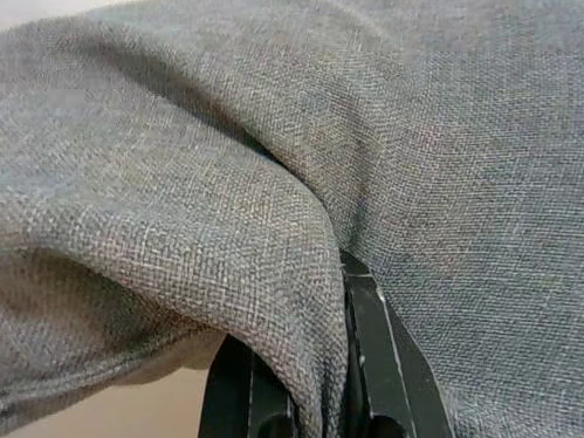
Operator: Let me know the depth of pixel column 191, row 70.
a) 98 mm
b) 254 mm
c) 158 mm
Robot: a
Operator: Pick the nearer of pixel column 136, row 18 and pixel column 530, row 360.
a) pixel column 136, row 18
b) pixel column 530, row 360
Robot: b
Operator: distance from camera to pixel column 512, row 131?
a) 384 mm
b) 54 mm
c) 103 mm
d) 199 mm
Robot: c
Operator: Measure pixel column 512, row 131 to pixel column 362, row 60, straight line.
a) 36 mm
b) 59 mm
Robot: a
